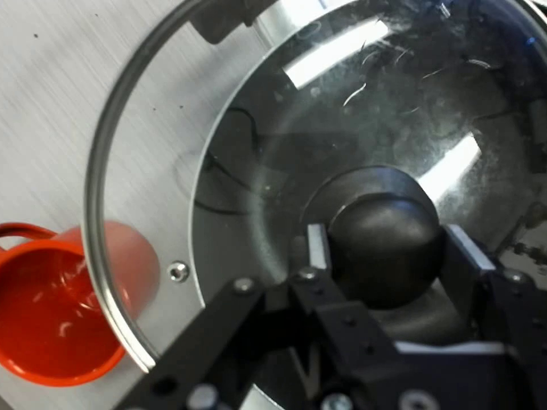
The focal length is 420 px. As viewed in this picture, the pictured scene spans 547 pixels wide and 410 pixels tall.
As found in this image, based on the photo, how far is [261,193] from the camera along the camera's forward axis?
0.682ft

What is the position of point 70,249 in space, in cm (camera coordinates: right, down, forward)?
(-11.7, 2.6, 25.2)

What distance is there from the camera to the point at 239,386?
10.6 cm

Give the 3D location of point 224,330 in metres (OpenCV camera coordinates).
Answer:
(-0.011, 0.030, 0.100)

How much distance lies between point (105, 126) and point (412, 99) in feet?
0.47

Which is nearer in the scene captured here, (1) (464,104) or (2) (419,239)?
(2) (419,239)

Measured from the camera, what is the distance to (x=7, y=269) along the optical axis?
0.891 ft

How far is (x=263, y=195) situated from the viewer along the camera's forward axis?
0.683ft

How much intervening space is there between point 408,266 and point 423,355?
0.06m

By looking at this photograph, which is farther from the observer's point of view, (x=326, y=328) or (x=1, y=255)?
(x=1, y=255)

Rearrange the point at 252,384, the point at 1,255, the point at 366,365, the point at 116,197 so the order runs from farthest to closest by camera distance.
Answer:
the point at 116,197, the point at 1,255, the point at 252,384, the point at 366,365

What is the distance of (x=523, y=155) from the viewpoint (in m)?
0.20

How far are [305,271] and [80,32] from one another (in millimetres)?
279

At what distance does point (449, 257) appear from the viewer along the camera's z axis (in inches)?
6.03

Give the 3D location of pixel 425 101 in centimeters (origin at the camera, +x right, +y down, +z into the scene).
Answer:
(7.4, -5.1, 19.9)

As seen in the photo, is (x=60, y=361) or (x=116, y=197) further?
(x=116, y=197)

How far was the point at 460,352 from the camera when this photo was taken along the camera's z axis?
9.4 centimetres

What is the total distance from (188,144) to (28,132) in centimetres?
11.8

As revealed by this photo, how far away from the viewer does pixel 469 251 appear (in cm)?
13.9

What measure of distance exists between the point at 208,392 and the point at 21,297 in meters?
0.27

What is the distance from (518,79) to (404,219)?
0.347ft

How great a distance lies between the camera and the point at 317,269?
0.13 meters

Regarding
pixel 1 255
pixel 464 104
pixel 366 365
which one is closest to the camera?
pixel 366 365
